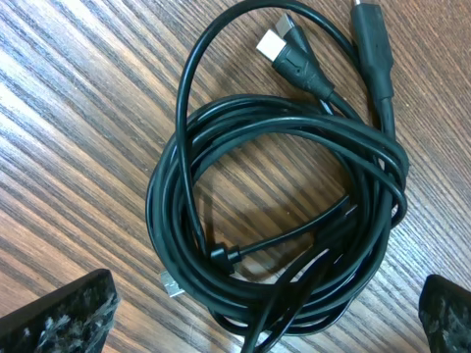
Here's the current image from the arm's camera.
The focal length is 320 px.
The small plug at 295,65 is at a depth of 114 millimeters.
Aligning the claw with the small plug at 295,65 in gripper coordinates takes 10 millimeters to the right and 58 millimeters up.
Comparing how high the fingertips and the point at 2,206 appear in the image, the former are lower.
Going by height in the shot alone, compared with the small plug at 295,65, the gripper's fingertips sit lower.
